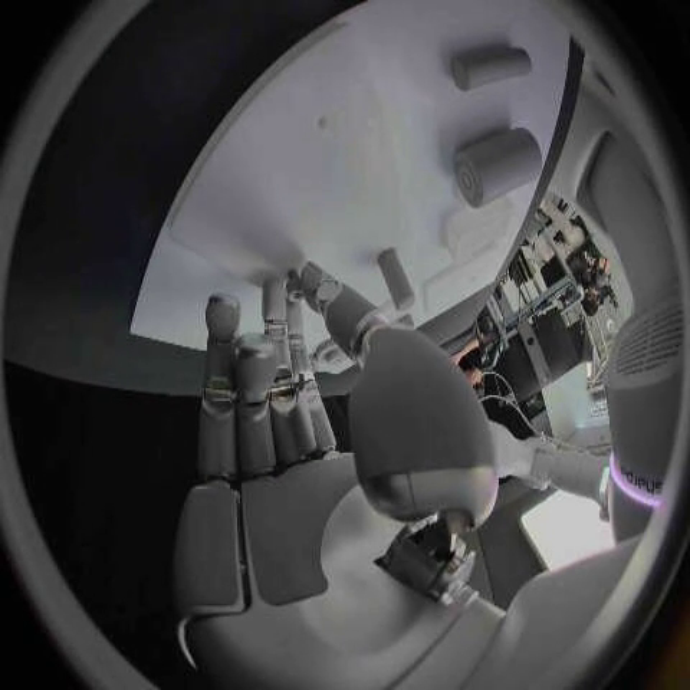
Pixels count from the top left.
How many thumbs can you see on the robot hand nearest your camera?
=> There is one thumb.
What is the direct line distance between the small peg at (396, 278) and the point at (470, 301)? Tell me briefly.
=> ~14.0 inches
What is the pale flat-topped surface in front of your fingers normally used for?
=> It is normally used as a work surface for holding objects.
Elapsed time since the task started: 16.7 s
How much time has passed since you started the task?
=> 16.7 s
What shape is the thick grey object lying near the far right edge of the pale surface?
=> A cylinder.
